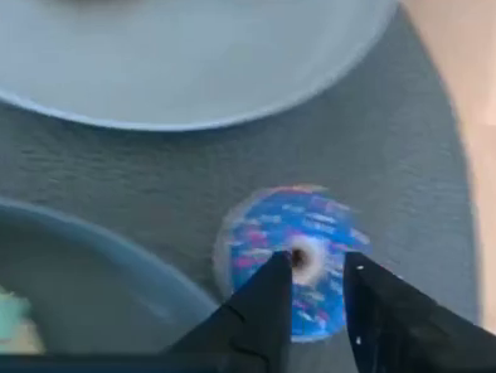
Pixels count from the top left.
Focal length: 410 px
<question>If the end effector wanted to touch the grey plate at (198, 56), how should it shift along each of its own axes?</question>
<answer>3.6 cm left, 5.6 cm up and 5.3 cm forward</answer>
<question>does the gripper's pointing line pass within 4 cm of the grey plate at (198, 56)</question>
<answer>No</answer>
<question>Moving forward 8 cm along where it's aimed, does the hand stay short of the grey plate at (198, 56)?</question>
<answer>No</answer>
